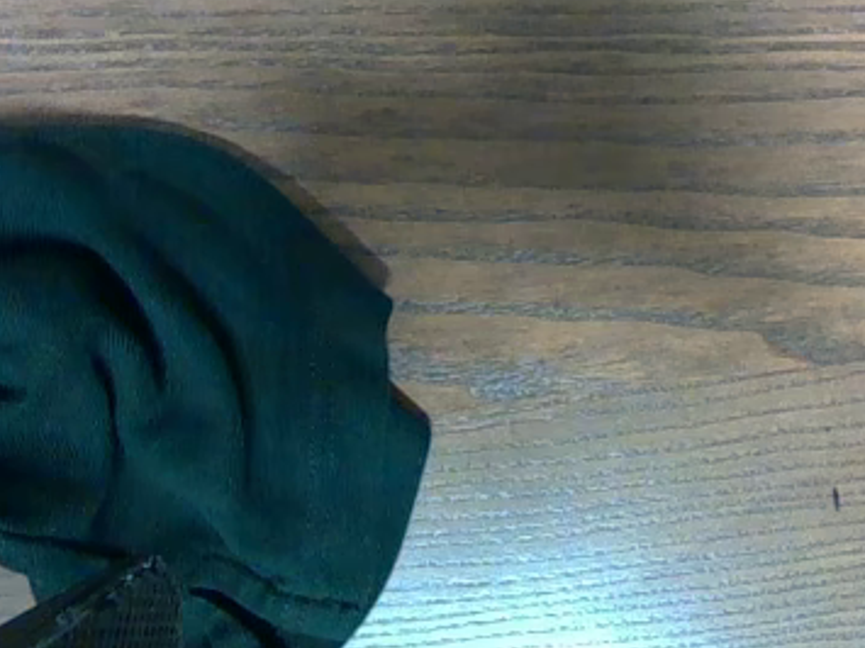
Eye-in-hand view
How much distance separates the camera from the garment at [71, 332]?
Roughly 17.4 cm from the viewpoint.

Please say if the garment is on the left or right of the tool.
Easy: left.

